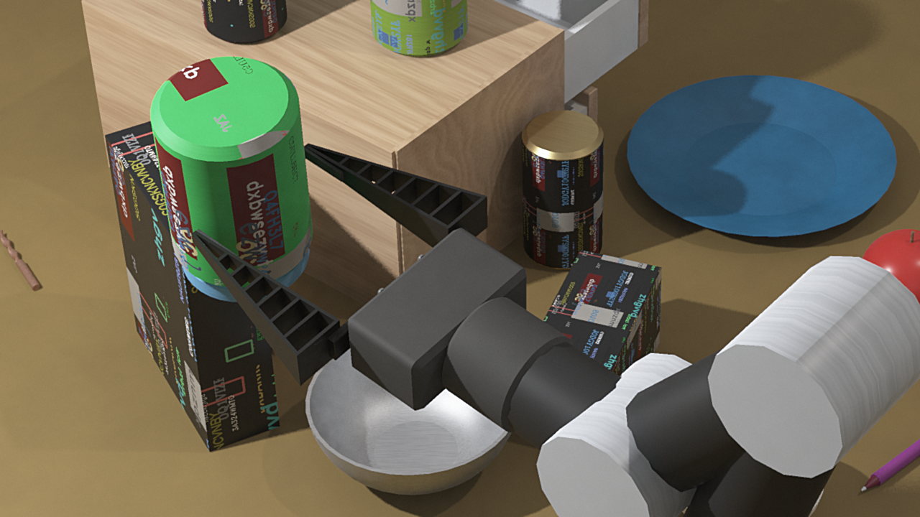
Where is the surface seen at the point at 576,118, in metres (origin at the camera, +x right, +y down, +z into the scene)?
(0.095, -0.114, 1.837)

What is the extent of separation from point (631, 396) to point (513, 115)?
64.6 centimetres

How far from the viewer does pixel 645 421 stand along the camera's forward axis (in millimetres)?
1186

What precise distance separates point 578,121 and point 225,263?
22.15 inches

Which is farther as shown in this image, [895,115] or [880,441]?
[895,115]

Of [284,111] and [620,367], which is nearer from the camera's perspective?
[284,111]

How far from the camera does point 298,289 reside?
1872 millimetres

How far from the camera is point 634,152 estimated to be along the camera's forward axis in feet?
6.456

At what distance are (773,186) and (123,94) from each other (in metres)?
0.563

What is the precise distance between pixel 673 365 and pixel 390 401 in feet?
1.782

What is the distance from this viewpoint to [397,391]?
128.3 cm

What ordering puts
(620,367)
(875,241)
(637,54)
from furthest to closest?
(637,54) > (875,241) > (620,367)

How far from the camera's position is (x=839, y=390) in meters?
1.068

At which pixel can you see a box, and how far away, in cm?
(182, 317), 166.2 cm

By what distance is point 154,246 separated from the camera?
1673 millimetres

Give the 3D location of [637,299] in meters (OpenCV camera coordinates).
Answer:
(0.135, 0.031, 1.727)

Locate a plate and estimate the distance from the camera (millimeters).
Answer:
[761, 156], 1984 millimeters

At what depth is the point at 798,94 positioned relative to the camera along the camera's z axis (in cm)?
203.2

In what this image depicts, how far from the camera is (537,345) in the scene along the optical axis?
124.8 centimetres
